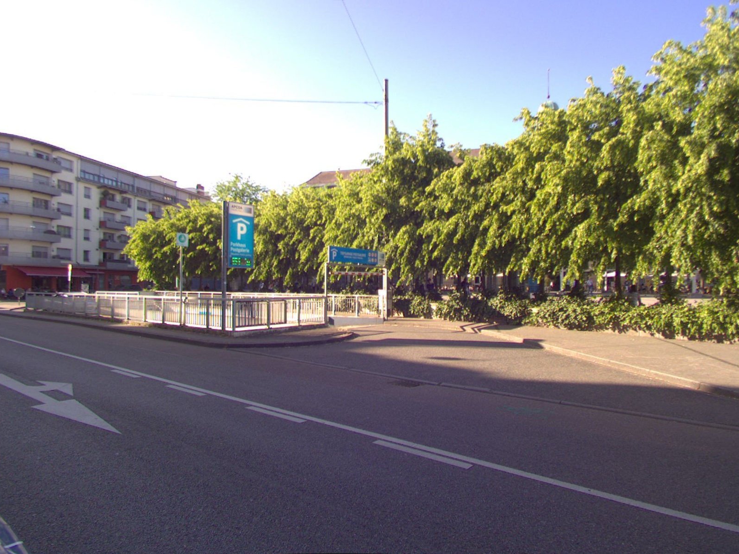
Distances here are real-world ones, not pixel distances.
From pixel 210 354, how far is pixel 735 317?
41.3 ft

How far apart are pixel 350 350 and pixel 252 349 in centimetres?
254

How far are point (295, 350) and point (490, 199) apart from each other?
893 cm

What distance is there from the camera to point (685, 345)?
11.4 m

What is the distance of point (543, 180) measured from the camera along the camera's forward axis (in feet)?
49.1

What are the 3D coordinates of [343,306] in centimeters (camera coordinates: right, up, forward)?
(-142, -155, 2470)

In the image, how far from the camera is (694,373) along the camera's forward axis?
8.26 m

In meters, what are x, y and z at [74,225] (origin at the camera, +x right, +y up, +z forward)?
(-38.58, 6.50, 57.94)

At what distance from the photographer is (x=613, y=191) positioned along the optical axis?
13.1 metres

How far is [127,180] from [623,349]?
72308mm

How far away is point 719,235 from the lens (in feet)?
38.1

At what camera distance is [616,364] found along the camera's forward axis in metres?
9.31

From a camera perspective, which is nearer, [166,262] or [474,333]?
[474,333]

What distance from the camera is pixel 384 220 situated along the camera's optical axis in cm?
1990

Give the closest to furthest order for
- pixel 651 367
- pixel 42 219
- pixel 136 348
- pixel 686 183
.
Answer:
pixel 651 367 → pixel 686 183 → pixel 136 348 → pixel 42 219

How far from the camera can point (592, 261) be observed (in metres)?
14.3

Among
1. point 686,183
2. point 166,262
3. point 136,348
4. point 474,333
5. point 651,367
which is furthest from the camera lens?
point 166,262

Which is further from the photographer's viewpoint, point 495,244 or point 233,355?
point 495,244

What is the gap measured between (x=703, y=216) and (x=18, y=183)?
61.8 m

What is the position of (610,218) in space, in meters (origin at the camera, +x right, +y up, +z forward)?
(6.80, 1.61, 13.46)

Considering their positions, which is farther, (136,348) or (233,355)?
(136,348)

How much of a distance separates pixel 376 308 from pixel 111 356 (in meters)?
11.5

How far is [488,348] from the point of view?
1162cm
